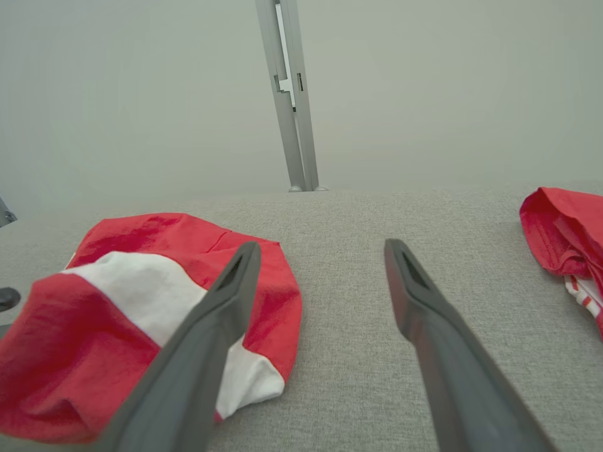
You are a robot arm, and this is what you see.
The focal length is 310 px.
The image puts the surface at (x=320, y=120) at a depth of 699 mm.
From the viewpoint of this photo, the surface at (x=520, y=74) is 577 mm away.
Looking through the camera, the surface at (x=118, y=198) is about 940 mm away.
Between the surface at (x=402, y=377) and the surface at (x=294, y=101), the one that comes first in depth is the surface at (x=402, y=377).
Of the surface at (x=59, y=122) and the surface at (x=395, y=171), the shallower in depth is the surface at (x=395, y=171).
